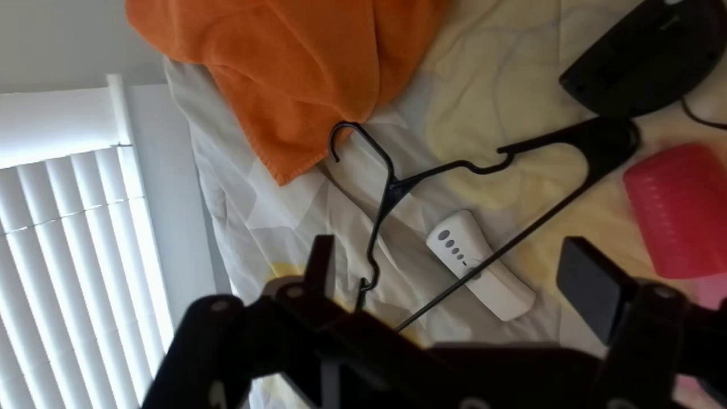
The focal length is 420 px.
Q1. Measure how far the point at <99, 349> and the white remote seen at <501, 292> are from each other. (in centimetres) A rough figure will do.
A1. 85

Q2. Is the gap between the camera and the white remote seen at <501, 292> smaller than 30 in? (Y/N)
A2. Y.

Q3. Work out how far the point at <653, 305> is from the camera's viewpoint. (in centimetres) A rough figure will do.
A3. 11

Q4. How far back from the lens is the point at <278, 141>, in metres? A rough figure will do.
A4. 0.51

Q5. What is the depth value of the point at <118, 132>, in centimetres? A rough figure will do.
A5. 86

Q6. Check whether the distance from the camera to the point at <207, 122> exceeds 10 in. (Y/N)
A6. Y.

